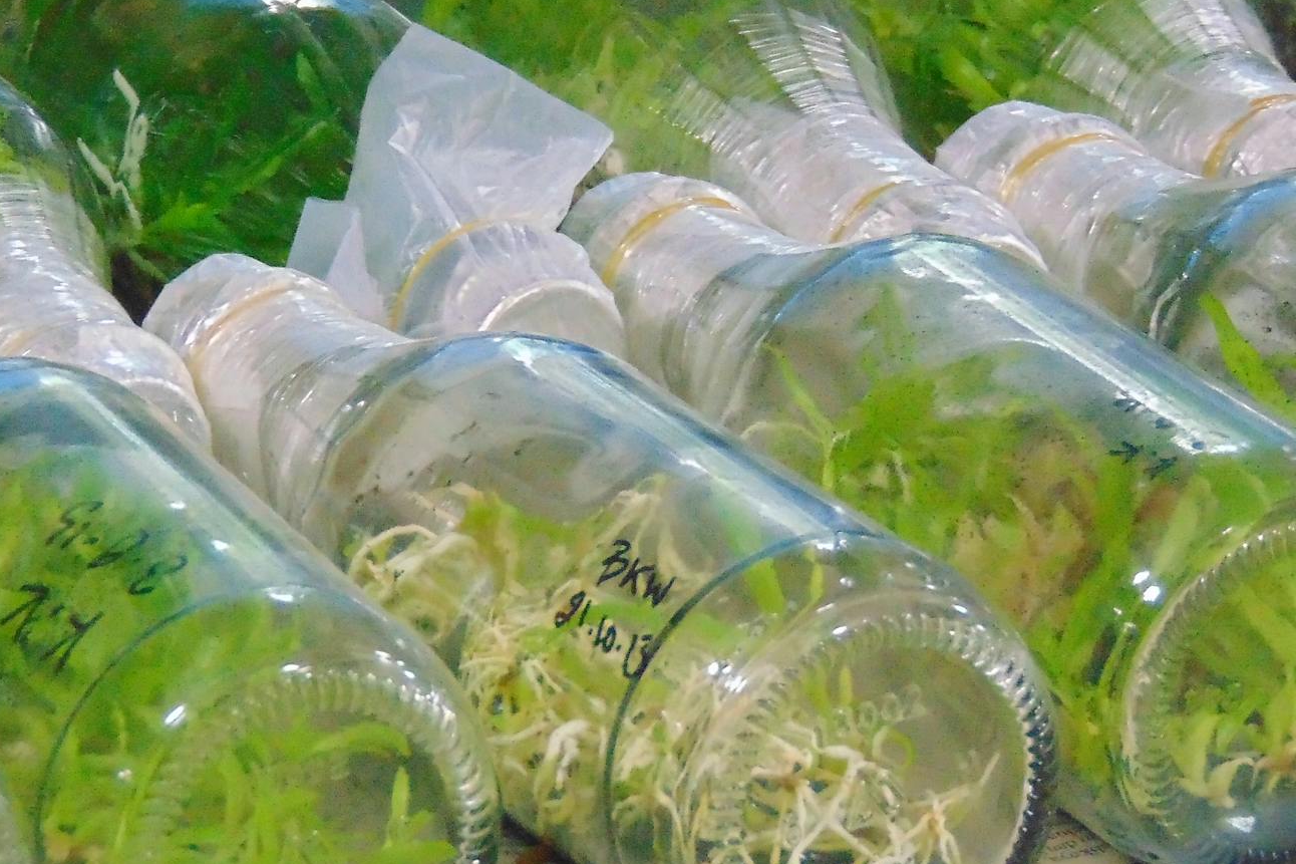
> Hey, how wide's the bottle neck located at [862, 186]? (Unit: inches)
1.1 in.
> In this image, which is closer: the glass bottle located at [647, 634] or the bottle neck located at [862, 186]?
The glass bottle.
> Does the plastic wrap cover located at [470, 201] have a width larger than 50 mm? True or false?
True.
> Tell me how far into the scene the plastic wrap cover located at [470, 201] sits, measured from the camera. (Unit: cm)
93.4 cm.
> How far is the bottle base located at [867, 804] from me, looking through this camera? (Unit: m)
0.762 m.
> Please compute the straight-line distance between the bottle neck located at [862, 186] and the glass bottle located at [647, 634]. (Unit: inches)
8.1 in.
